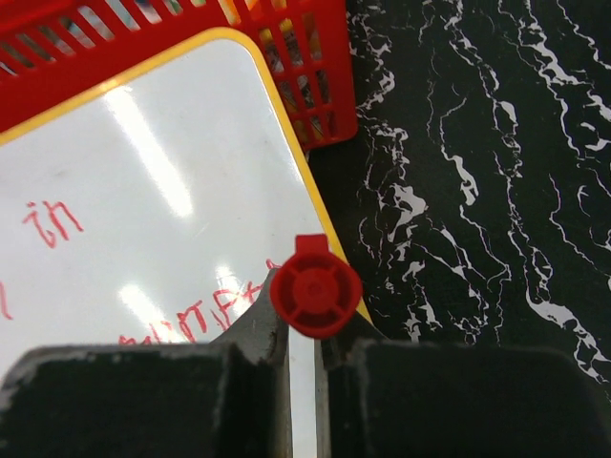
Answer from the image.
Say whether the surface at column 192, row 83 sits closer to the lens than the surface at column 587, row 42 does.
Answer:
Yep
Estimate how far the surface at column 249, row 144 lies from the surface at column 587, row 42 in the physical scene.
Answer:
13.9 inches
please estimate depth for the surface at column 591, row 274
Answer:
10.7 inches
How far would I have to move to get from the surface at column 591, row 274 to the surface at column 192, row 83 in a straight line?
Answer:
12.0 inches
Which is closer: the surface at column 238, row 218, the surface at column 120, row 386?
Answer:
The surface at column 120, row 386
